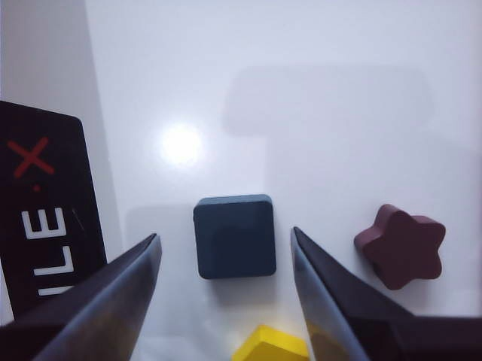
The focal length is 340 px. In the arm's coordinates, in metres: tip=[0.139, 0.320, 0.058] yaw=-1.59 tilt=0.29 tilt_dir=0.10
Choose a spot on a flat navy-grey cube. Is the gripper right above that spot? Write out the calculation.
Flat navy-grey cube: pixel (234, 237)
Going straight down, the gripper lands at: (224, 240)
Error right in the picture ≈ 0.004 m
Error up in the picture ≈ 0.001 m
Picture right, in the arm's axes = (cos(yaw), sin(yaw)) = (cos(-1.59), sin(-1.59)) = (-0.019, -1.000)
Picture up, in the arm's axes = (-sin(yaw), cos(yaw)) = (1.000, -0.019)
Move = error right × picture right + error up × picture up = 0.004 × (-0.019, -1.000) + 0.001 × (1.000, -0.019) = (0.001, -0.004) m
New position = tip + move = (0.139, 0.320) + (0.001, -0.004) = (0.140, 0.316) m
Length of the move = √(0.001² + (-0.004)²) = 0.004 m
Lined up (within 0.02 m)? 0.004 < 0.02, so yes
